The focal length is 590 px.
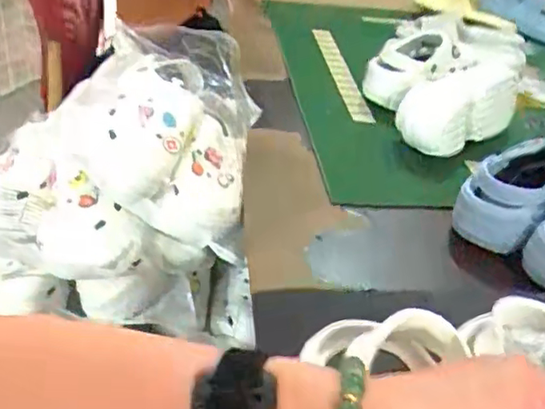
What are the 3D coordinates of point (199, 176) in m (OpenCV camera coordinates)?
(-0.089, -0.034, 0.719)

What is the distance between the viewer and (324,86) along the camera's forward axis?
89.9 centimetres

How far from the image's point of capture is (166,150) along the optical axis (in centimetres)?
67.5

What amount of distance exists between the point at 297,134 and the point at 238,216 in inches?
9.31

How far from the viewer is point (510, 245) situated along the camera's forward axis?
2.370 feet

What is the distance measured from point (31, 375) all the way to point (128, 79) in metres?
0.487

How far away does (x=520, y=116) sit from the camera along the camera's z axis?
111.0 centimetres

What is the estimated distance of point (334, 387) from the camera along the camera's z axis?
25.8 centimetres

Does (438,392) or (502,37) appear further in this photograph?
(502,37)

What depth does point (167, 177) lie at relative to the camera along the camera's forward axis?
67.5cm

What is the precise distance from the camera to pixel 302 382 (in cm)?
25.8

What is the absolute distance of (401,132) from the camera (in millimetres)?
902

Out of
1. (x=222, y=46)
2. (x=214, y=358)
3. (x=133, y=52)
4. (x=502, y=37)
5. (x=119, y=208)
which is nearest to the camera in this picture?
(x=214, y=358)

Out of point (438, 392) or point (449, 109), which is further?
point (449, 109)

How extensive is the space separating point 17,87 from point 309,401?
1692 millimetres

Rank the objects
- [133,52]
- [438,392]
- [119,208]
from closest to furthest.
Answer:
1. [438,392]
2. [119,208]
3. [133,52]

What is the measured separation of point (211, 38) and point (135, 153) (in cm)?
27.0

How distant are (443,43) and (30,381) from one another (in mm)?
910

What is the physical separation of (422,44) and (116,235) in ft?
2.186

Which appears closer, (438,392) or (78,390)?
(438,392)

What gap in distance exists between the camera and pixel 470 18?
1.219 m

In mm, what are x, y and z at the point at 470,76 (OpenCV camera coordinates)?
(313, -202, 933)

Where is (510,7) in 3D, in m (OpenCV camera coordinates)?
(0.550, -0.455, 1.365)
